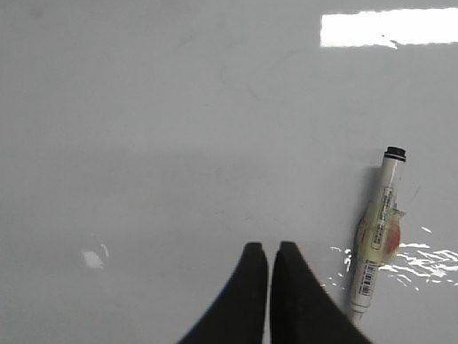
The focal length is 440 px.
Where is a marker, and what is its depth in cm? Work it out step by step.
Position in the image: (373, 240)
Edge pixels: (369, 305), (388, 147)
Span in the image = √((388 - 369)² + (305 - 147)²) = 159 px
True span ≈ 11.0 cm
Depth = focal length × true span / span in the image = 440 × 11.0 / 159 = 30.4 cm
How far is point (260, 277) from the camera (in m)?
0.093
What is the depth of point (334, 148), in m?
0.338
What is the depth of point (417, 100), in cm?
34.0
